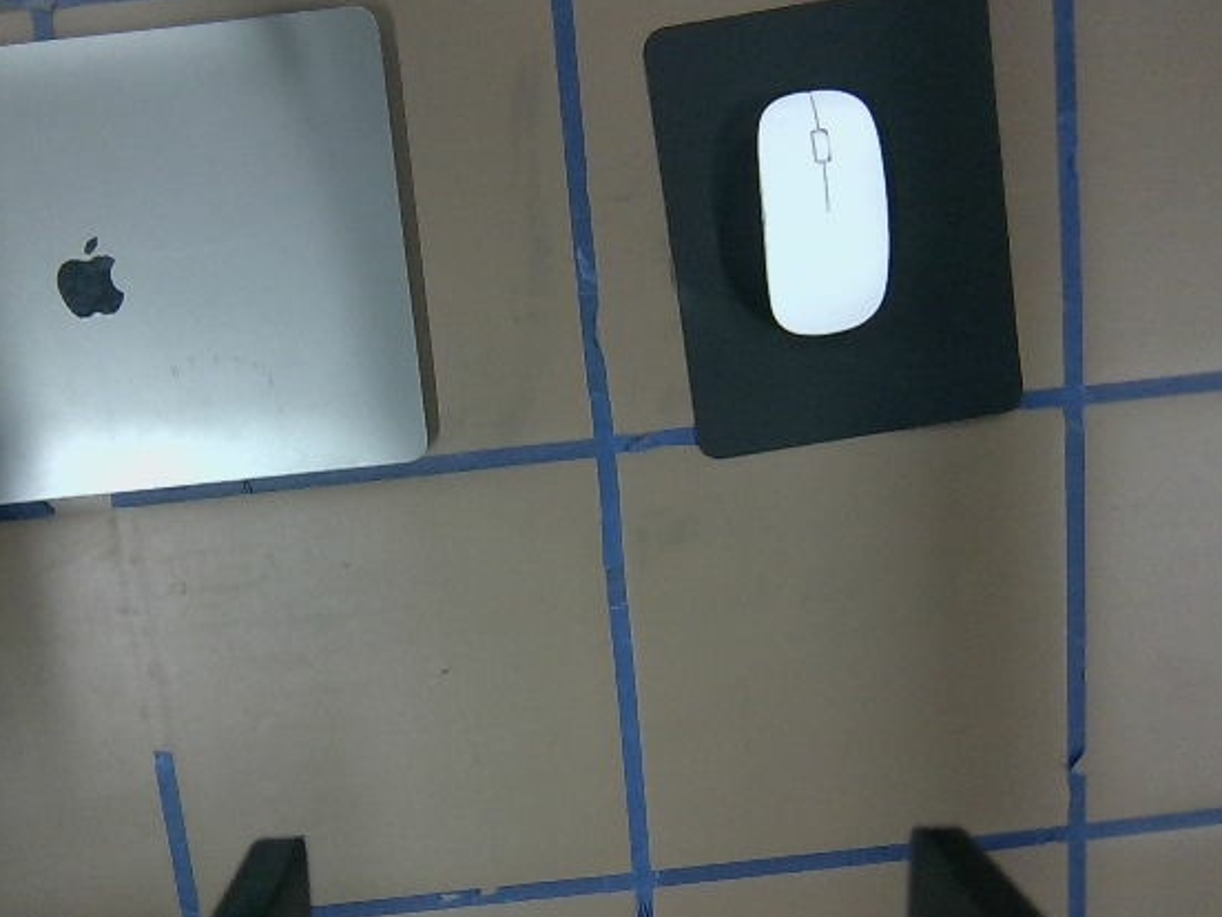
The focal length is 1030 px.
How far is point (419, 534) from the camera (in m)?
0.53
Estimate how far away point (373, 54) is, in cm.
48.1
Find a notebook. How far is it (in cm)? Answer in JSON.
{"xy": [111, 266], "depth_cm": 49.6}
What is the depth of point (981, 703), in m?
0.55
